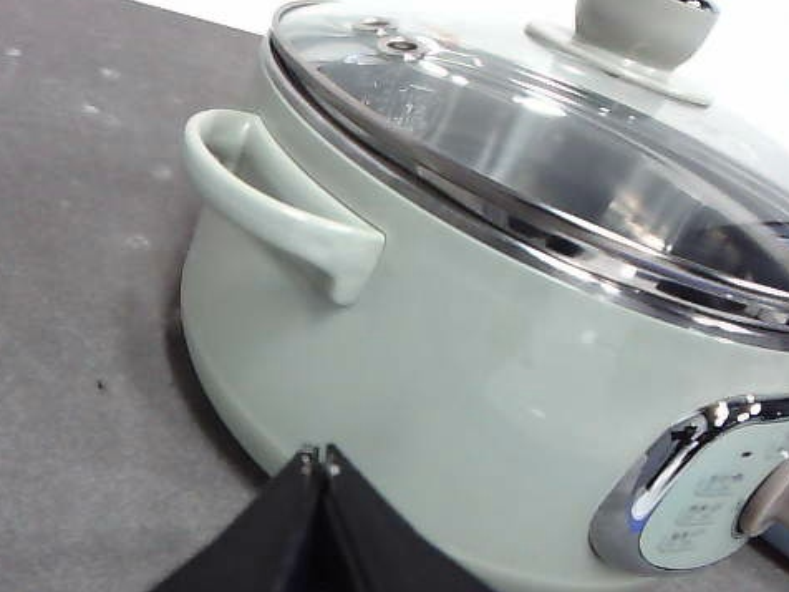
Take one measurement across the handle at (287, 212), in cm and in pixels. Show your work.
Real size ≈ 7.1 cm
Edge pixels: (189, 120), (364, 285)
Size in the image = sqrt((364 - 189)^2 + (285 - 120)^2) = 241 px
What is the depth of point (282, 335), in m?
0.236
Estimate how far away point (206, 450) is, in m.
0.286
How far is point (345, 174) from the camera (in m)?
0.208
